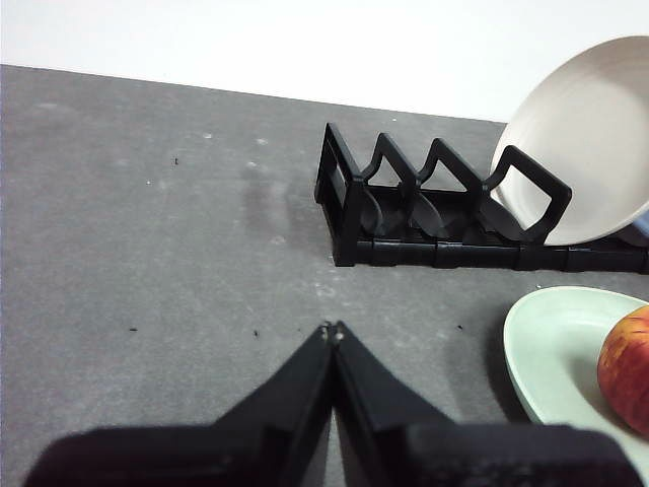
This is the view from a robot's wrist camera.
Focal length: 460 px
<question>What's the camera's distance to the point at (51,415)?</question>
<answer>22.0 centimeters</answer>
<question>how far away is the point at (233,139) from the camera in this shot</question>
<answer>53.7 centimeters</answer>
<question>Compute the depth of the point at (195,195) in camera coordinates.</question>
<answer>41.5 centimeters</answer>
